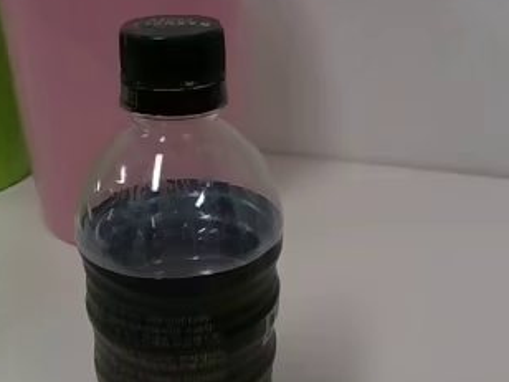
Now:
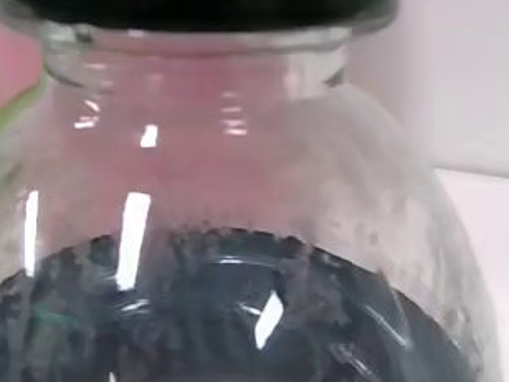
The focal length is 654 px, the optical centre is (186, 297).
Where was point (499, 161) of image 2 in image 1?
[394, 153]
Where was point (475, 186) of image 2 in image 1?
[376, 171]
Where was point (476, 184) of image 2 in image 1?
[378, 170]
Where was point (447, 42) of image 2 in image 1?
[348, 68]
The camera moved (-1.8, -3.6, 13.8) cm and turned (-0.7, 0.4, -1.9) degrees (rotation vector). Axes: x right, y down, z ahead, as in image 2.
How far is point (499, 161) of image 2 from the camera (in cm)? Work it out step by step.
Same point in image 1: (394, 153)
Lens distortion: small
Corrected for the turn = (394, 153) rotated by (0.7, -0.4, 1.9) degrees = (394, 152)
Parallax in x = 394 - 499 = -105 px
Pixels from centre = 394 - 186 = 208 px
Depth = (focal length * move right - pixels from centre * move ahead) / parallax = (654 * (-1.8) - 208 * 13.8) / (-105) = (-1177.2 - 2870.4) / (-105) = -4047.6 / (-105) = 38.5 cm
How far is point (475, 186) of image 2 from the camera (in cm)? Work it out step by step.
Same point in image 1: (376, 171)
Lens distortion: small
Corrected for the turn = (376, 171) rotated by (0.7, -0.4, 1.9) degrees = (376, 169)
Parallax in x = 376 - 475 = -99 px
Pixels from centre = 376 - 186 = 190 px
Depth = (focal length * move right - pixels from centre * move ahead) / parallax = (654 * (-1.8) - 190 * 13.8) / (-99) = (-1177.2 - 2622) / (-99) = -3799.2 / (-99) = 38.4 cm
